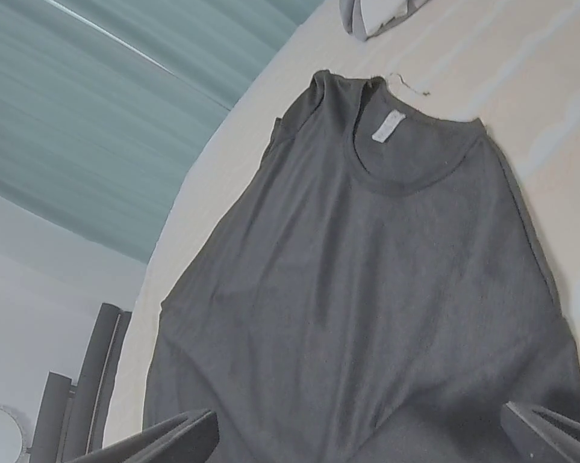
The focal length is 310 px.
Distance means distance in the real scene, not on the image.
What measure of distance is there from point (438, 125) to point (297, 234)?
161mm

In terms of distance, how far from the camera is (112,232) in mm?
2462

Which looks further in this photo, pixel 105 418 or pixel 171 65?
pixel 105 418

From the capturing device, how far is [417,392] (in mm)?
129

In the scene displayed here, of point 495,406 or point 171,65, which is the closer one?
point 495,406

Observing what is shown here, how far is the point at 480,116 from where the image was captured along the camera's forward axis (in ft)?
0.588

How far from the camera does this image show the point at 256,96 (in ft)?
3.250

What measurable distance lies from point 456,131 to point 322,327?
16.5 centimetres

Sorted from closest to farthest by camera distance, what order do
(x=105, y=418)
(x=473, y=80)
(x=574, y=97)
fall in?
(x=574, y=97)
(x=473, y=80)
(x=105, y=418)

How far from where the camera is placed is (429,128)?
21.4 cm

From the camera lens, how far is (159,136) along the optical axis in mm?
1878

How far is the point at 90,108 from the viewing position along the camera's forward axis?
1717 mm

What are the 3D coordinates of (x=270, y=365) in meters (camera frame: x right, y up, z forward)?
(-0.019, -0.109, 0.246)

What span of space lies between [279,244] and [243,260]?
3.24 inches

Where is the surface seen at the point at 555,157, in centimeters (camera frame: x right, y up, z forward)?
(13.2, 4.1, 12.1)

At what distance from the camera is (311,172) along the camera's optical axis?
1.115ft

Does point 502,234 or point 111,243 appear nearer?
point 502,234

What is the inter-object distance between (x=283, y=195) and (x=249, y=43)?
146.4cm

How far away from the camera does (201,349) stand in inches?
14.66

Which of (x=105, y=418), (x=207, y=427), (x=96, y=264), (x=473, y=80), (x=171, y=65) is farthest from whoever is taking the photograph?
(x=96, y=264)

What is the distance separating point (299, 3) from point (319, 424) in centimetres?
169.1

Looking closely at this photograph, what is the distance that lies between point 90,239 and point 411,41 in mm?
2861

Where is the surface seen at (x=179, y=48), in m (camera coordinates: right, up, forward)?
(-0.598, 0.946, 1.507)
